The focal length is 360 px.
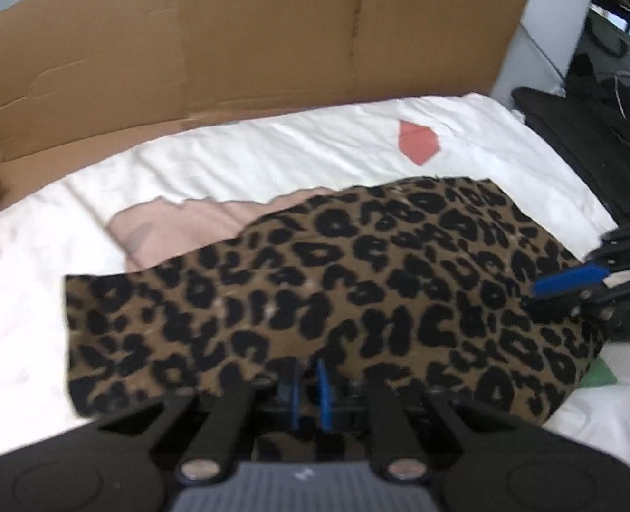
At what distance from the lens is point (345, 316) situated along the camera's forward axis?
16.6cm

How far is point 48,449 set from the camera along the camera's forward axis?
52 millimetres

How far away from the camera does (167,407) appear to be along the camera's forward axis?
0.254 ft

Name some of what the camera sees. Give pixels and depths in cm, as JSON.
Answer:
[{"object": "brown-and-black leopard-print cloth garment", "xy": [331, 290], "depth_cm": 17.5}]

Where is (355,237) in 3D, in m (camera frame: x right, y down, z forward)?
(0.022, -0.010, 0.195)

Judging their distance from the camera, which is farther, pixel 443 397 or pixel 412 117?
pixel 412 117

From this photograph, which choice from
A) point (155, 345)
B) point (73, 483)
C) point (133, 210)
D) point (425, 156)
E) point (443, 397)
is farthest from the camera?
point (425, 156)

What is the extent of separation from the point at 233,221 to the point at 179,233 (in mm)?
39

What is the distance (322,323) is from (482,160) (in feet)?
0.808

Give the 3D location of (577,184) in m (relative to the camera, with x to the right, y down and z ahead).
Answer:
(0.288, -0.085, 0.303)

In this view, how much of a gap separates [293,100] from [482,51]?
250mm

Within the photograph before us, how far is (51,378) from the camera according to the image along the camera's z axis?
0.156 meters

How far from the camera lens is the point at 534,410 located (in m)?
0.151

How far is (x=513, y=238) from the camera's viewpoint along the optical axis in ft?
0.727

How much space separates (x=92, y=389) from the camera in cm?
14.8

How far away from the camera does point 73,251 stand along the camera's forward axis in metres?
0.212

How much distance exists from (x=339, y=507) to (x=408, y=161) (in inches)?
12.10

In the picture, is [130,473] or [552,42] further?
[552,42]
